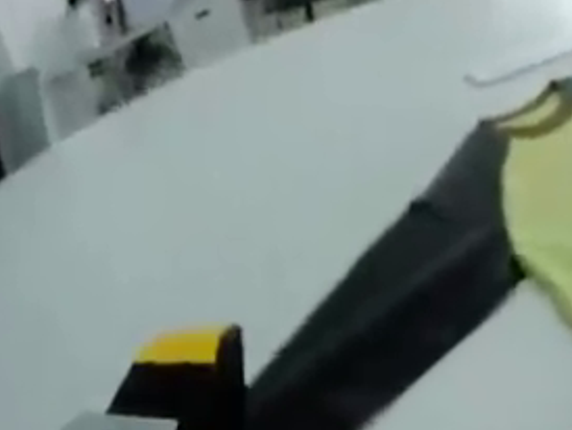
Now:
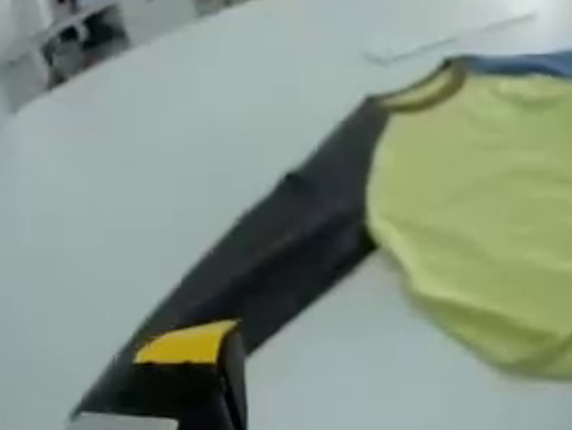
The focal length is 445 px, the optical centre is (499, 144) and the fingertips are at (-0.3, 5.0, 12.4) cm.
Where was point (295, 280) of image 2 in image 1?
[446, 309]
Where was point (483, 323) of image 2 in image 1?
out of view
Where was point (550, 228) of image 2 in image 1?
out of view
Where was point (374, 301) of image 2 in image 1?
[531, 325]
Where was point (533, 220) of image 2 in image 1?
out of view
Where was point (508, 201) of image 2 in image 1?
out of view
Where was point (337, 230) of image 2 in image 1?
[483, 258]
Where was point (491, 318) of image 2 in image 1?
out of view
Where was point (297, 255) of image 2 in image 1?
[447, 284]
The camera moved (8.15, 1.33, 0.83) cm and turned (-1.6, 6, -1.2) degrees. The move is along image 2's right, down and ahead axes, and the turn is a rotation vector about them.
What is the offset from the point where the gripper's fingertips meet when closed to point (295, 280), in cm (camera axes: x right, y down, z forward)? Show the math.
In image 1: (446, 309)
Lens distortion: too large to triangulate
Estimated depth ~ 30.2 cm
Right of the camera ~ -15.6 cm
Down from the camera ~ 10.4 cm
From the fingertips = (right, down, depth) - fingertips = (-15.6, 10.4, 30.2) - (-0.3, 5.0, 12.4) = (-15.3, 5.4, 17.8) cm
Would closing now pinch that exact spot? no
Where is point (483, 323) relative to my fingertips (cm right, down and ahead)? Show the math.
In image 1: out of view, so can't triangulate
Estimated depth ~ 27.6 cm
Right of the camera ~ -1.1 cm
Down from the camera ~ 11.8 cm
From the fingertips = (right, down, depth) - fingertips = (-1.1, 11.8, 27.6) - (-0.3, 5.0, 12.4) = (-0.8, 6.8, 15.2) cm
Would closing now pinch that exact spot? no
